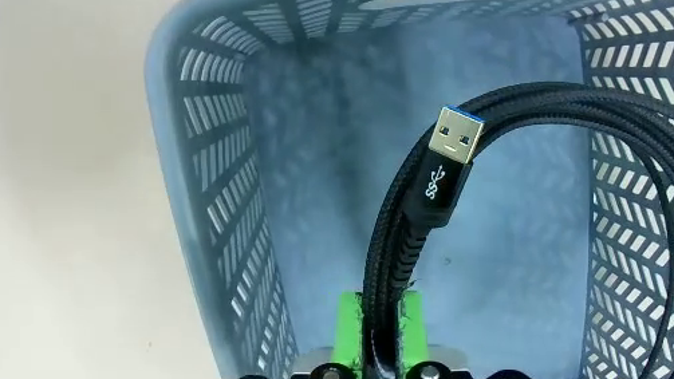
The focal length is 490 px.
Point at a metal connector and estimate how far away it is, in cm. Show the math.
Pixel: (458, 130)
Edges: (447, 157), (465, 112)
Span in pixels = √((465 - 447)² + (157 - 112)²) = 48 px
Real span ≈ 1.3 cm
Depth = focal length · real span / span in pixels = 490 · 1.3 / 48 = 13.3 cm
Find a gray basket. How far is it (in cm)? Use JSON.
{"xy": [295, 83], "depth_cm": 25.5}
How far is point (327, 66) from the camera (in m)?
0.255
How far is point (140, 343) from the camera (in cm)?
28.2
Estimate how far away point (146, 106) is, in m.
0.249
